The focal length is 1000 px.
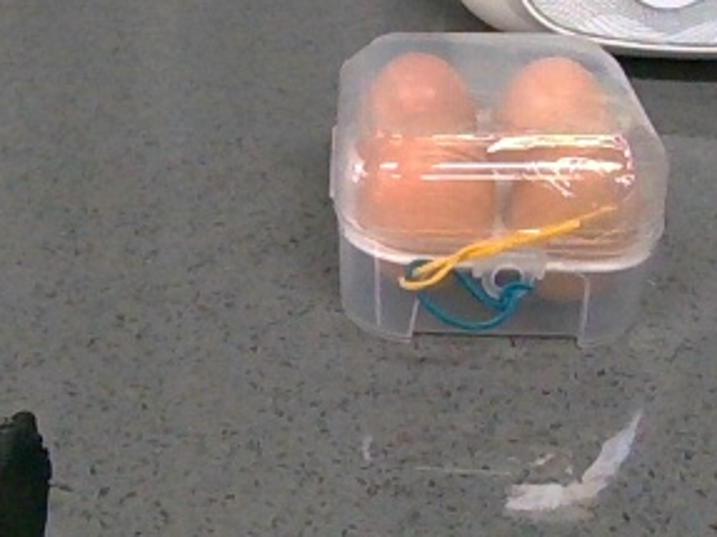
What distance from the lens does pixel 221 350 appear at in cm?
30.3

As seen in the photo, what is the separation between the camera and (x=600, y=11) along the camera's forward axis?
1.511 ft

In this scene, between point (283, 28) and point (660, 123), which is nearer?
point (660, 123)

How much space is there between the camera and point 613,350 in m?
0.31

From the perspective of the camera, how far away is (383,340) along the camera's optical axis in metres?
0.31

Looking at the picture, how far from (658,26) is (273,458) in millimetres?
302

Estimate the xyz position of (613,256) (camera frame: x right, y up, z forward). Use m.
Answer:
(0.076, 0.004, 0.297)

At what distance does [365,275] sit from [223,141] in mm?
142

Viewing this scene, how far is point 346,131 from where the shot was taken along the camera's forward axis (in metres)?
0.31

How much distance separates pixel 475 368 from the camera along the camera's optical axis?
0.30 m

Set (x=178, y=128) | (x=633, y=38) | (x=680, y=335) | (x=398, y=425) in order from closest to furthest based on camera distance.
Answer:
(x=398, y=425), (x=680, y=335), (x=178, y=128), (x=633, y=38)

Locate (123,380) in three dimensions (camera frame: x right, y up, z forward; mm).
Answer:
(-68, -32, 290)

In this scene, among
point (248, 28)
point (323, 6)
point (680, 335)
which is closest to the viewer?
point (680, 335)

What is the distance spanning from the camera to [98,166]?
0.40m

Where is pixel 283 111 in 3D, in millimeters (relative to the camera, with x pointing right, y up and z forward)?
(-33, 70, 444)

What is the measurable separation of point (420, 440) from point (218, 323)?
7.9 centimetres

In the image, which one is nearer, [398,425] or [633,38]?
[398,425]

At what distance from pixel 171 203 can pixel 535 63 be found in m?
0.14

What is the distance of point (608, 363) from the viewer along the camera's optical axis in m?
0.31

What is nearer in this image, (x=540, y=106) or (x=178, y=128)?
(x=540, y=106)

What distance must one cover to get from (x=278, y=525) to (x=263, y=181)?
0.573 ft

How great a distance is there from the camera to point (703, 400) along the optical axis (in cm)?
29.6

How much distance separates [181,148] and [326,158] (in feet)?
0.20
